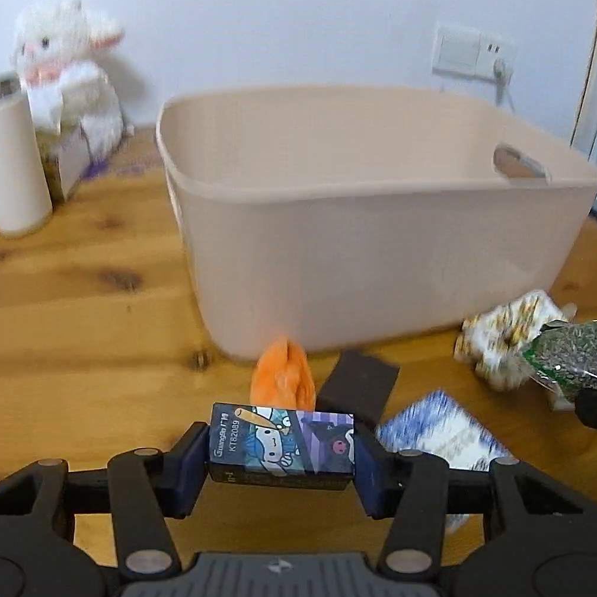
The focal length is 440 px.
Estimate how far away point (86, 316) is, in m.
0.290
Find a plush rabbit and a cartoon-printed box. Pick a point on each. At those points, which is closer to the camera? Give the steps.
Plush rabbit: pixel (57, 34), depth ≈ 39.4 cm
Cartoon-printed box: pixel (257, 446), depth ≈ 13.4 cm
Comparison: 13.4 < 39.4
Closer to the camera: cartoon-printed box
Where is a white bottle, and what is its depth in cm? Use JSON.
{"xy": [0, 128], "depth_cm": 30.1}
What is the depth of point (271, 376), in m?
0.210
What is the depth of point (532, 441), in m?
0.221
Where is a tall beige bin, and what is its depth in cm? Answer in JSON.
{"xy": [337, 216], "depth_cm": 18.4}
